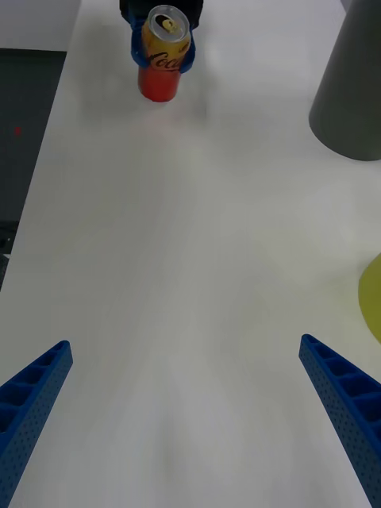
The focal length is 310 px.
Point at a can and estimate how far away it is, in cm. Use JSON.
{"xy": [166, 37], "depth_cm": 37.7}
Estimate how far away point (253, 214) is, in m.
0.432
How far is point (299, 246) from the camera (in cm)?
42.0
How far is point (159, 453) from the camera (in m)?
0.285
